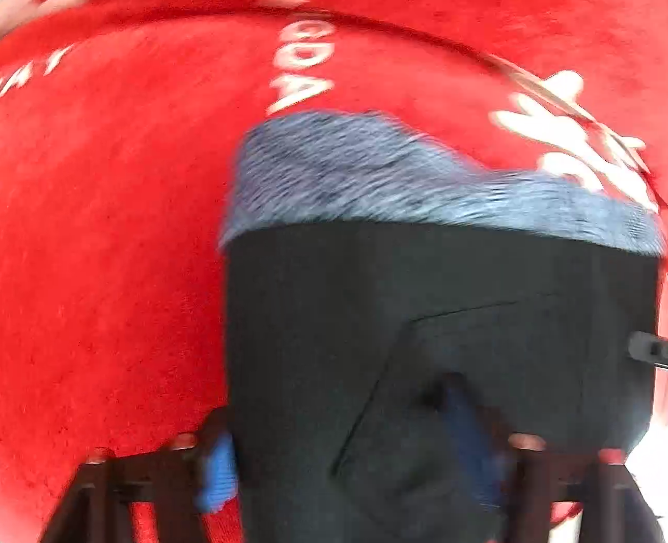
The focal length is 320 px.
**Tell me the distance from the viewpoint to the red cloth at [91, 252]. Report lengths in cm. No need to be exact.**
13

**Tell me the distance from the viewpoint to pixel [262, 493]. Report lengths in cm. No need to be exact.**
9

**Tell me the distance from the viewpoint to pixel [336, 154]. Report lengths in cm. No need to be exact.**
14

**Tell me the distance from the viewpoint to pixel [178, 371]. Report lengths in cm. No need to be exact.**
13

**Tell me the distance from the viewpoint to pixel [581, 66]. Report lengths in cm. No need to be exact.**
16

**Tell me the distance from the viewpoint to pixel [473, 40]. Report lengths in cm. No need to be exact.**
17

